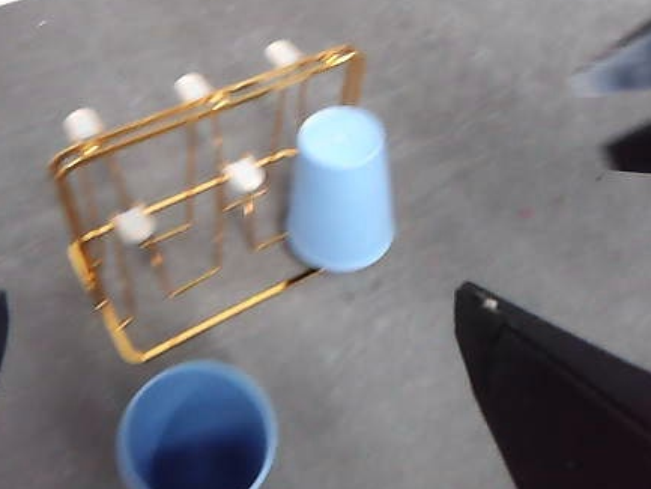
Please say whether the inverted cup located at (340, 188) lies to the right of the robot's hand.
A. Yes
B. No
A.
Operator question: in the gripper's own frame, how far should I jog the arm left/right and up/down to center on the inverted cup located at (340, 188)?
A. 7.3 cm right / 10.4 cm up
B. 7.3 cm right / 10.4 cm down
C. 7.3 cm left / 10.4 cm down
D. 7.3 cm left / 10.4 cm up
B.
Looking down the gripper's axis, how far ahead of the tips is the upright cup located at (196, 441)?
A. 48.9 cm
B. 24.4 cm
B.
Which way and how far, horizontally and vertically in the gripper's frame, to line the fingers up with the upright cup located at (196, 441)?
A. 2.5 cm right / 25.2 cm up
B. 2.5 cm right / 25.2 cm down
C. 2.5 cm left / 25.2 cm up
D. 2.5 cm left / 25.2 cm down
D.
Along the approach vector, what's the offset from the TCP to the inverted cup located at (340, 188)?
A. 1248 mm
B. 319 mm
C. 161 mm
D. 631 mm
B.
